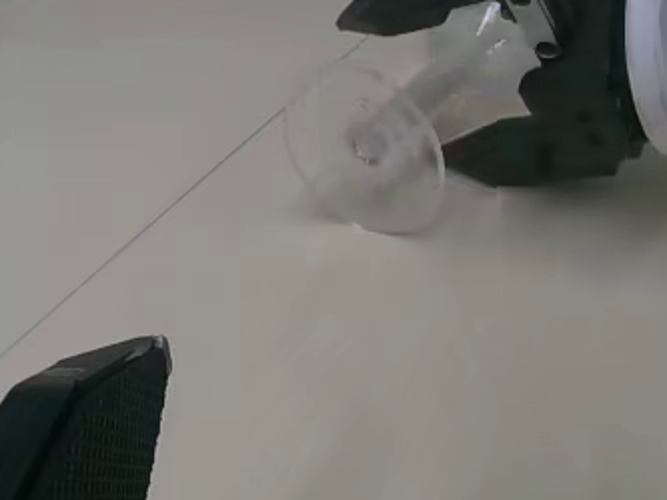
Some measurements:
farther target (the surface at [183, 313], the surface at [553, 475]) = surface at [183, 313]
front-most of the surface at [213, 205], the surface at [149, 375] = surface at [149, 375]
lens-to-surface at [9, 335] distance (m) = 0.317
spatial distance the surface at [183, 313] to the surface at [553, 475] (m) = 0.156
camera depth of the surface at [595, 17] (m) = 0.251
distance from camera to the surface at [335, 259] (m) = 0.315
